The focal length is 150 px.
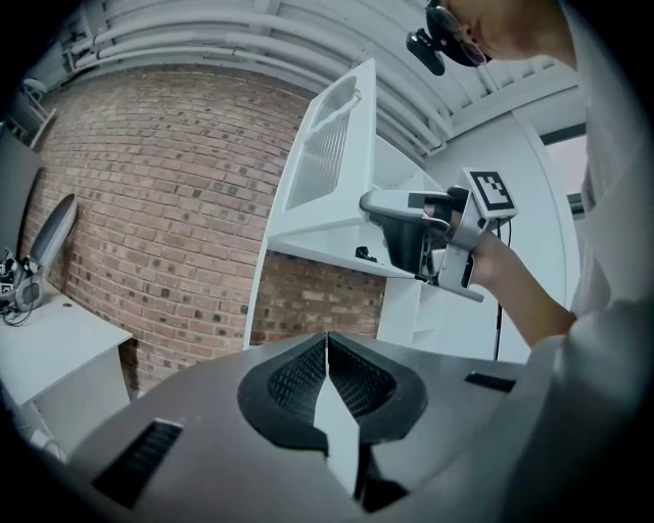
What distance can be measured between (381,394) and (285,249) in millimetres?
585

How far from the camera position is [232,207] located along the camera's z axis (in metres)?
0.640

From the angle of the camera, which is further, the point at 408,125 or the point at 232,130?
the point at 408,125

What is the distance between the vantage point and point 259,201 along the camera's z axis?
0.694 metres

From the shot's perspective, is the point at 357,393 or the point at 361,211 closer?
the point at 357,393

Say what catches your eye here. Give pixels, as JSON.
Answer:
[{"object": "open door", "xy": [327, 153]}, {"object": "brick wall", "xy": [153, 204]}]

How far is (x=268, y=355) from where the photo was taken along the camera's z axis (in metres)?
0.073

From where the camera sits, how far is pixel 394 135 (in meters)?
1.208

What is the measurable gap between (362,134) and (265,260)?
62.7 centimetres

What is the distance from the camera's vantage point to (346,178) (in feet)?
0.692

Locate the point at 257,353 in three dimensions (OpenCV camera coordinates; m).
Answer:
(-0.038, 0.054, 0.074)

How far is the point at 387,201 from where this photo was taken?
0.556 ft

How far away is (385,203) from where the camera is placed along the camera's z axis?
170mm

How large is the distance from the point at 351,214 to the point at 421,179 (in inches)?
34.33

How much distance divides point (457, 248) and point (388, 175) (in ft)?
3.062

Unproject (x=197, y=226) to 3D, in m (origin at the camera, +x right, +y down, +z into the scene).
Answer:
(-0.570, -0.143, 0.571)

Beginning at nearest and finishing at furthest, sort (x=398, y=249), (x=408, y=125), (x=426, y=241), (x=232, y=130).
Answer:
(x=426, y=241) → (x=398, y=249) → (x=232, y=130) → (x=408, y=125)

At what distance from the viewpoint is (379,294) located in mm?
973
